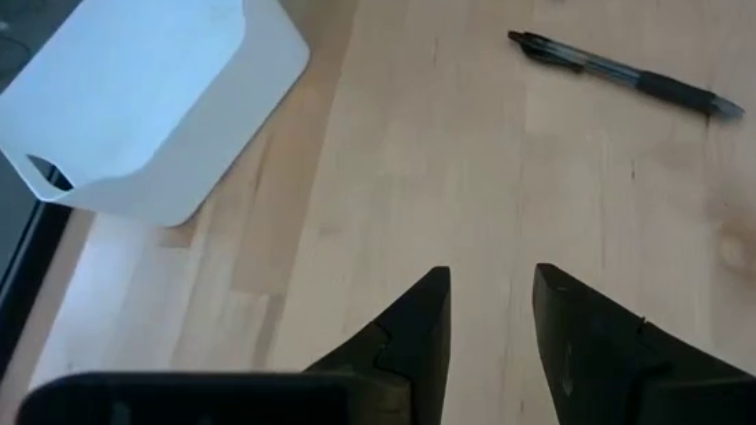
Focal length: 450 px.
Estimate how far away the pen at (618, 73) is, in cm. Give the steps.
Physical size ~ 14.0 cm
Edge pixels: (510, 39), (742, 114)
Apparent size = sqrt((742 - 510)**2 + (114 - 39)**2) = 244 px
Distance = focal length * physical size / apparent size = 450 * 14.0 / 244 = 25.8 cm
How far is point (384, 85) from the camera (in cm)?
31.2
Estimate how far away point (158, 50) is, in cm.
37.2
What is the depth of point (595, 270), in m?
0.226
